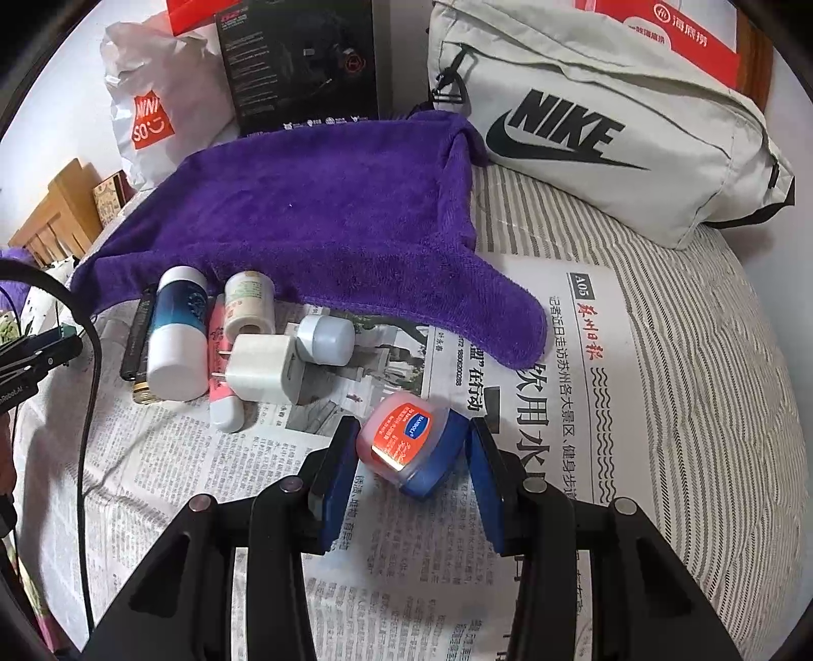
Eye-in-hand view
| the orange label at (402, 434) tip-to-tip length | 2 cm |
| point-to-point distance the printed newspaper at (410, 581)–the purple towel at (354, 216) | 22 cm |
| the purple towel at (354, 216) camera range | 21 cm |
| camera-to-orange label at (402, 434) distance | 10 cm |
